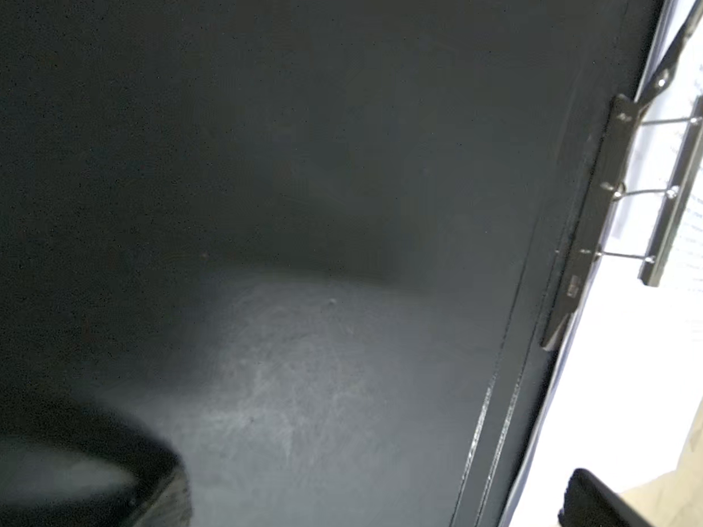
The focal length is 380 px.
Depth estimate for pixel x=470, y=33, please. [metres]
0.10 m
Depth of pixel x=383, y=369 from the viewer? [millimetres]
114 mm
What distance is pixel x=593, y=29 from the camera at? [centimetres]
12 cm
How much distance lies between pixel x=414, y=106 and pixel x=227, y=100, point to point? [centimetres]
4 cm
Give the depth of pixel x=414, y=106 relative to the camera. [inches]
4 in
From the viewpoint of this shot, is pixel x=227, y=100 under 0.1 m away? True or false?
True
